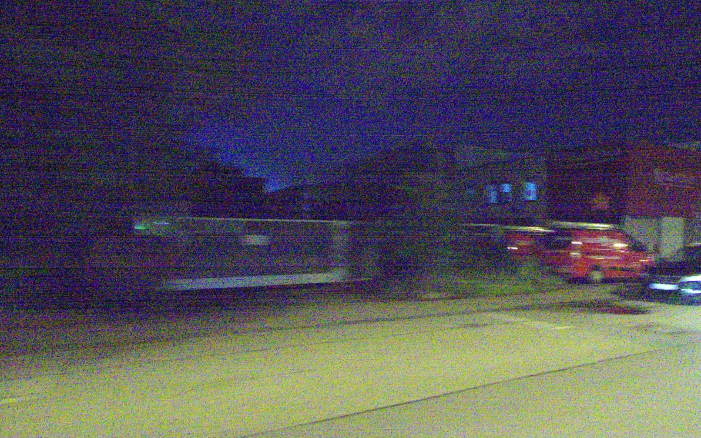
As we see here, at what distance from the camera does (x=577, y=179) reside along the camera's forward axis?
26494 mm

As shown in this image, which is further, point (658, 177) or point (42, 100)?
point (658, 177)

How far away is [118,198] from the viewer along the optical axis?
896cm

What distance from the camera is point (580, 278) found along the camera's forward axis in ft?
47.5

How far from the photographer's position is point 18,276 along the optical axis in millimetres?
8256

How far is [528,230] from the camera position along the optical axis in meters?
17.4

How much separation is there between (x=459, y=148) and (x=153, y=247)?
3313 centimetres

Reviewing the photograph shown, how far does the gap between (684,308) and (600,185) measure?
18606 mm

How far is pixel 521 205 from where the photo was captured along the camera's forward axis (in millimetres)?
30676

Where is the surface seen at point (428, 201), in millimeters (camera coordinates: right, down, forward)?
(1895, -407, 10295)

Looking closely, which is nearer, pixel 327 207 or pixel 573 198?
pixel 573 198

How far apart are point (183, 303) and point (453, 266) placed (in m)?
7.36

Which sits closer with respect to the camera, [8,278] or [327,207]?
[8,278]

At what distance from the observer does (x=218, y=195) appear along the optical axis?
103 feet

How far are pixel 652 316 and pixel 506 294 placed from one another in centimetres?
340

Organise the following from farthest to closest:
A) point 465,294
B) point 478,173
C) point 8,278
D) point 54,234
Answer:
point 478,173
point 465,294
point 54,234
point 8,278

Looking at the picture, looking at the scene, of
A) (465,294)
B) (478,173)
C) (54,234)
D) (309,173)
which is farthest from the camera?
(309,173)

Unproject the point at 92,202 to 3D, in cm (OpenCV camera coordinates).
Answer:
(-463, -28, 804)

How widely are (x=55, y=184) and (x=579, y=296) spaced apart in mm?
12013

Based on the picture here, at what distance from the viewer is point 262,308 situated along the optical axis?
27.5ft

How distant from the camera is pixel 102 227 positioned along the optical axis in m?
9.17

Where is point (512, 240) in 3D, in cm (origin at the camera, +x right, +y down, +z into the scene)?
(654, 82, 1687)

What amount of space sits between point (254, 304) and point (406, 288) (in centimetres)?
416
